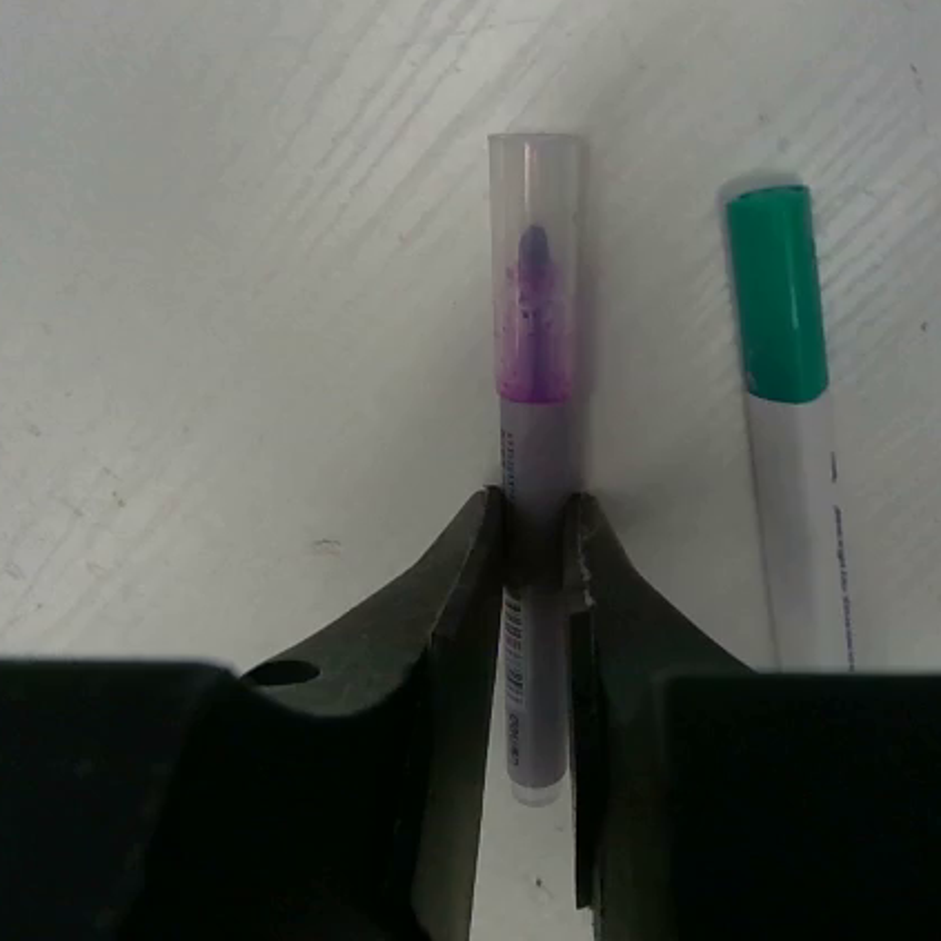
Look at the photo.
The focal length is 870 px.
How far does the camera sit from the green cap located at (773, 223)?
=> The depth is 12.3 cm.
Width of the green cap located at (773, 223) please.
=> 1.2 cm
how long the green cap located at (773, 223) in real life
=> Maybe 3.2 cm.
